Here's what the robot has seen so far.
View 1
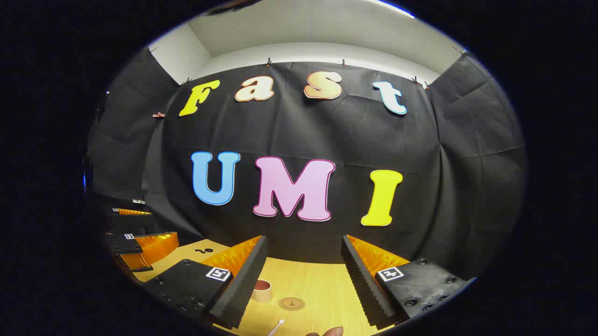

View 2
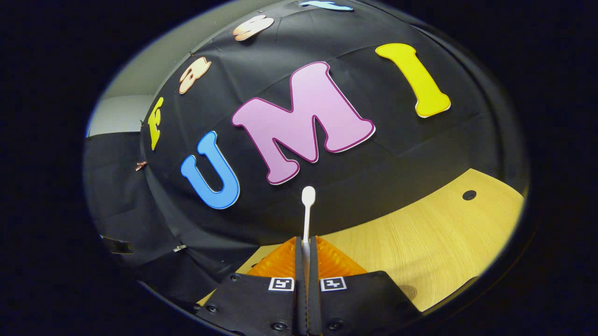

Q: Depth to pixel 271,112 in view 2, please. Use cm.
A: 40.1 centimeters or so.
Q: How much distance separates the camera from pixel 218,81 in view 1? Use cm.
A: It's roughly 73.0 centimeters from the lens.
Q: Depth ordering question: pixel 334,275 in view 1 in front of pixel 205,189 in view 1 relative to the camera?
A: Yes
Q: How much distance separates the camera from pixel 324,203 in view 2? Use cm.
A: Somewhere near 47.1 centimeters.
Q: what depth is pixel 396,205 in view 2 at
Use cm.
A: The depth is 42.6 centimeters.
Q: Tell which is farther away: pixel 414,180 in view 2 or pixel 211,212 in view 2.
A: The farther one is pixel 211,212 in view 2.
